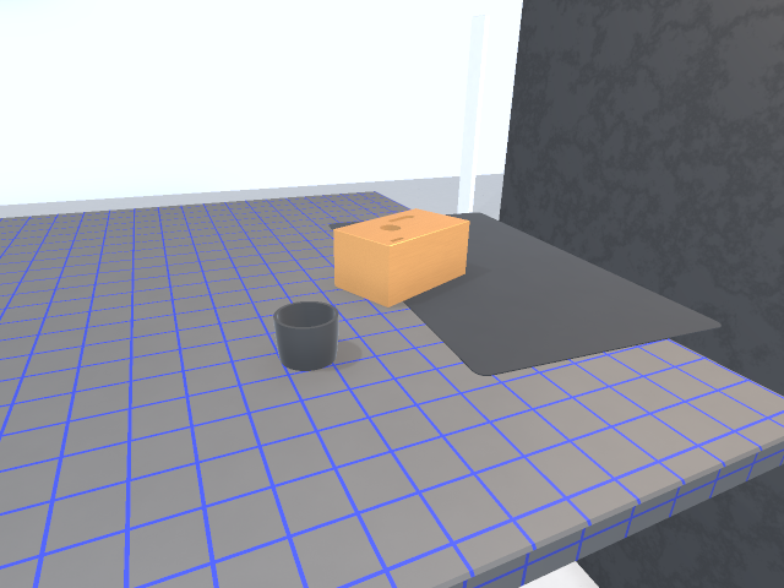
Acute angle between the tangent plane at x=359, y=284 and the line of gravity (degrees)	0
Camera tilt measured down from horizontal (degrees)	23
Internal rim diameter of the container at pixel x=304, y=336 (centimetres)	4.8
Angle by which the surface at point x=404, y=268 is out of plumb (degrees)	0
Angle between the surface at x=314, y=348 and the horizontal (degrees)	87
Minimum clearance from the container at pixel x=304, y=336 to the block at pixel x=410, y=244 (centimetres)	9.4
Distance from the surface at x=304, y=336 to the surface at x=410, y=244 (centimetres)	17.7
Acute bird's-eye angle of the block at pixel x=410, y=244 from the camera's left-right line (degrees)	48
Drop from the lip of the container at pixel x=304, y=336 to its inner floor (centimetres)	3.7
